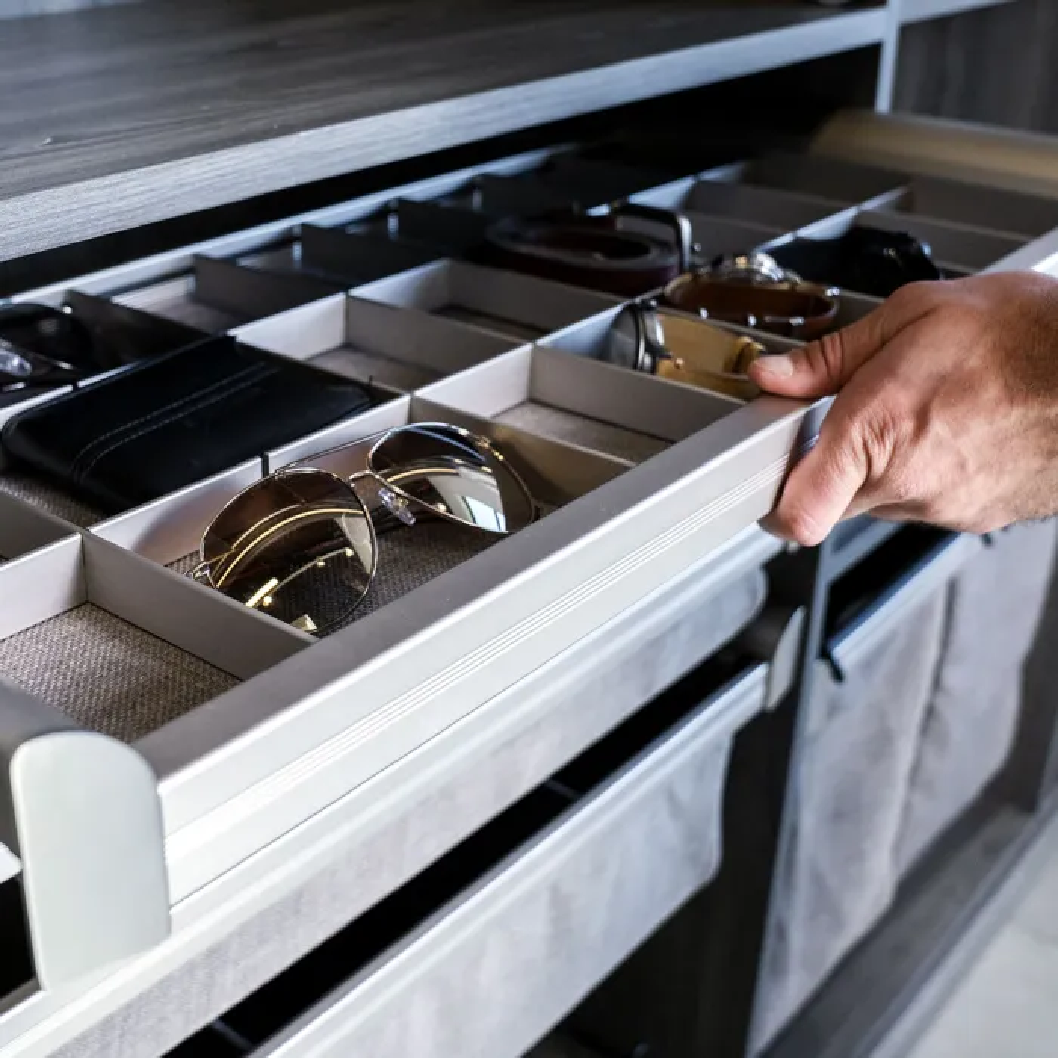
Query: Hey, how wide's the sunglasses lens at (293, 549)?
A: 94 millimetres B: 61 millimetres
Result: B: 61 millimetres
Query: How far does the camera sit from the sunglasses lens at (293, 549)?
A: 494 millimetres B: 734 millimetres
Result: B: 734 millimetres
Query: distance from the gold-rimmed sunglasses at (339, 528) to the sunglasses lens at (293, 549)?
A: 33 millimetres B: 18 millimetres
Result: B: 18 millimetres
